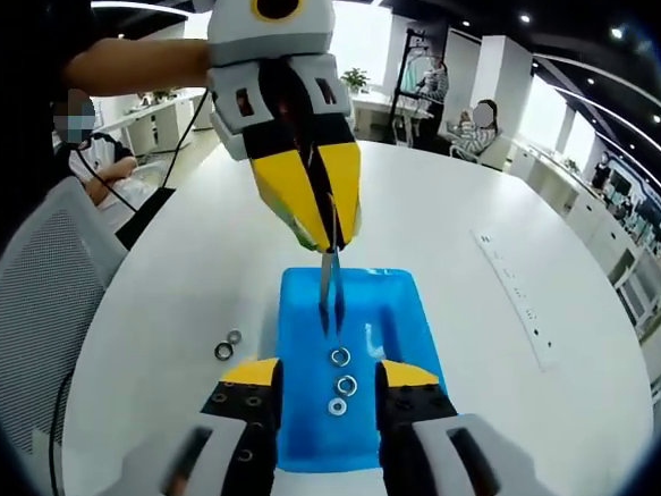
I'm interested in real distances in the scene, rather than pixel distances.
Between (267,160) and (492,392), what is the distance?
0.286 meters

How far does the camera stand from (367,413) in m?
0.165

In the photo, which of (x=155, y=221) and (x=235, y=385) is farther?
(x=155, y=221)

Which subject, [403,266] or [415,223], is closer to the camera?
[403,266]

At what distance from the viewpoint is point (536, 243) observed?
1.326 feet

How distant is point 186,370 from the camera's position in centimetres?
17.3

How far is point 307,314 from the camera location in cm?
23.7

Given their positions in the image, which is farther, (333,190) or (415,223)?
(415,223)

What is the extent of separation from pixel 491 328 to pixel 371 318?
0.161 m

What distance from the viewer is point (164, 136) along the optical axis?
2532 mm

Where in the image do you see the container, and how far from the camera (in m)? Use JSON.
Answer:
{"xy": [393, 307], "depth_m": 0.238}

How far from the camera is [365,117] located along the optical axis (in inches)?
99.43

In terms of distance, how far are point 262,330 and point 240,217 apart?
0.201 meters

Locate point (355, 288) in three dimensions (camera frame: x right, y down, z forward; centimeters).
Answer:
(2.4, 4.0, 23.2)

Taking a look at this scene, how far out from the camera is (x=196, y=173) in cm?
46.9

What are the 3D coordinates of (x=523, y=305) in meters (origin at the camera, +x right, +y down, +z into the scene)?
(0.290, 0.084, 0.267)

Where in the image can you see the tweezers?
(327,291)

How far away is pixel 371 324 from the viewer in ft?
0.771

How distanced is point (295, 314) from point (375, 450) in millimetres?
152
